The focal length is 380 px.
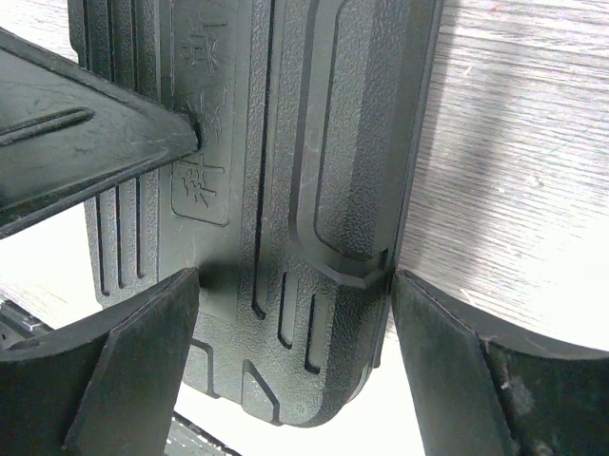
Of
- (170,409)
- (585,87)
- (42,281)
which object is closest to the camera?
(170,409)

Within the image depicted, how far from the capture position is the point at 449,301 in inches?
4.10

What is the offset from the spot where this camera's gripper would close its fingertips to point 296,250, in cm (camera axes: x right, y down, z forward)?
(0.1, -1.2, -2.0)

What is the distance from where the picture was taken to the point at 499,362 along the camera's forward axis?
0.069m

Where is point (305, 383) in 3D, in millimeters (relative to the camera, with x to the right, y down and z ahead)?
(2, 57, 140)

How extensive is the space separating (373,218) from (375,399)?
129mm

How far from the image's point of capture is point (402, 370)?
0.633 ft

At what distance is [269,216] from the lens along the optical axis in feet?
0.427

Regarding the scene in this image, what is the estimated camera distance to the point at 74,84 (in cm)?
11.0

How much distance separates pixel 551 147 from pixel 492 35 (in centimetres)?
5.0

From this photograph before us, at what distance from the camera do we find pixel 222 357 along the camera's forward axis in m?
0.157

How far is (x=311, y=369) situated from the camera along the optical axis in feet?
0.456

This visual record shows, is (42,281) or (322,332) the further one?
(42,281)

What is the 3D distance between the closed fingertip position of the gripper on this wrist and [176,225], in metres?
0.051

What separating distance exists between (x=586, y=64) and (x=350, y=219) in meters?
0.106

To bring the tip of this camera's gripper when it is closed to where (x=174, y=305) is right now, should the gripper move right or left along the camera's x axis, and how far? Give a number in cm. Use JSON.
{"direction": "left", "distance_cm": 3.8}

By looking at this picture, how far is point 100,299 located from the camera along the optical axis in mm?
184

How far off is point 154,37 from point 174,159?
45 mm

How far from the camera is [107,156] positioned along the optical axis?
0.391 ft

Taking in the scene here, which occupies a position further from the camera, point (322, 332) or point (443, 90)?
point (443, 90)

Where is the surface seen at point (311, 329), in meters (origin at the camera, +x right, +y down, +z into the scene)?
(0.004, 0.035, 0.135)

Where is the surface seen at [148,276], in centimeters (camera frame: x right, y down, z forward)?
(-6.6, 2.0, 16.4)

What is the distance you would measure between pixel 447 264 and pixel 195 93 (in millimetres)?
129

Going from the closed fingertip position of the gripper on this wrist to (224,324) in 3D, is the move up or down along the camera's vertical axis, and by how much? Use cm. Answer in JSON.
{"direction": "down", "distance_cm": 2.0}

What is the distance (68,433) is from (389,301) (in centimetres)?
11.7

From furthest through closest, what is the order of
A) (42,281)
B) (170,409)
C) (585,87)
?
(42,281) > (585,87) > (170,409)

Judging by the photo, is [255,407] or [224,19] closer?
[224,19]
